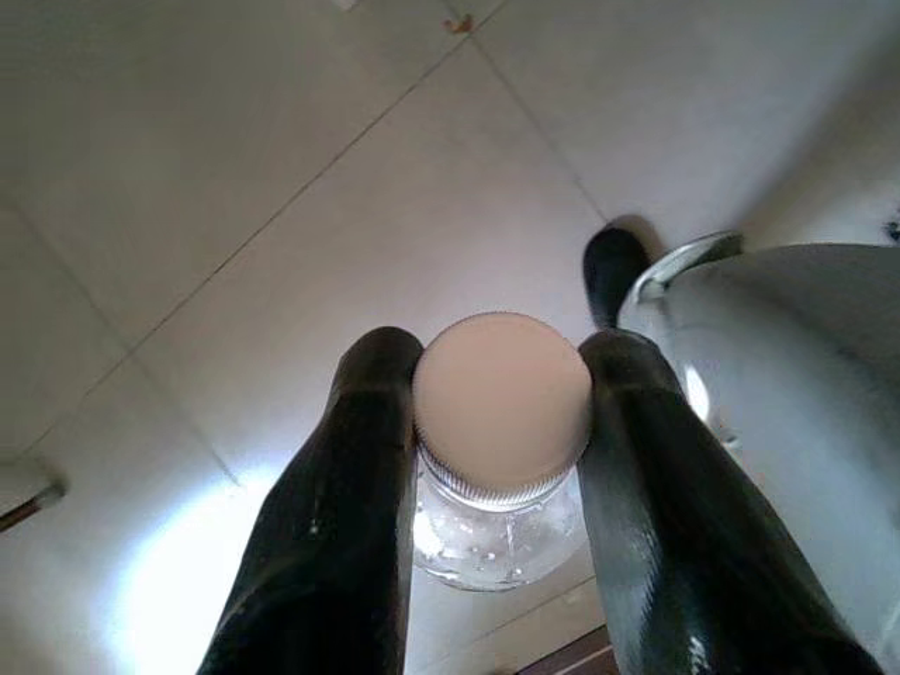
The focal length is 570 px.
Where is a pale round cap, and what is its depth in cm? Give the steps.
Location: (501, 386)
Endpoints: (502, 314), (502, 501)
Apparent size = 501 - 314 = 187 px
Physical size ≈ 2.8 cm
Distance = focal length · physical size / apparent size = 570 · 2.8 / 187 = 8.5 cm
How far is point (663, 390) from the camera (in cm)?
7.6
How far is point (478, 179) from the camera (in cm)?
61.5
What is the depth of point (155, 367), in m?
0.749
